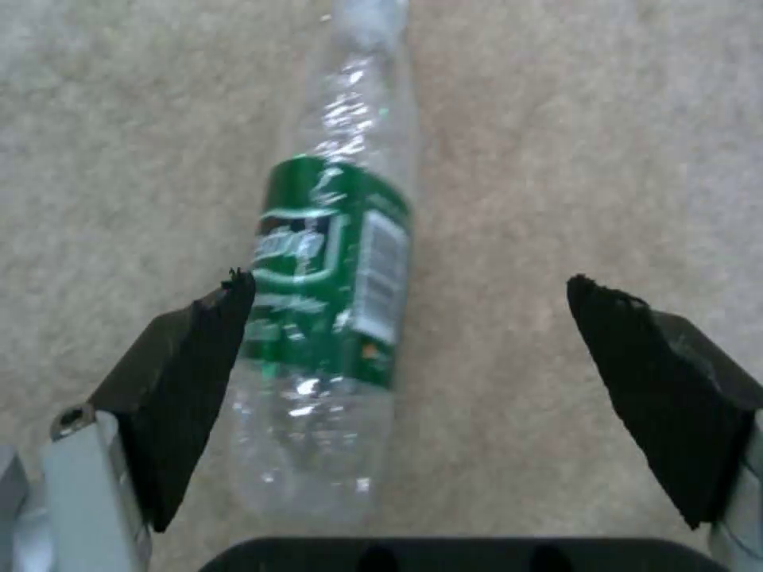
Operator: would the green label at (330, 264) be more than 3 cm across
[a] No
[b] Yes
Robot: [b]
Operator: For this image, determine the depth of the green label at (330, 264).
[a] 13.8 cm
[b] 22.2 cm
Robot: [a]
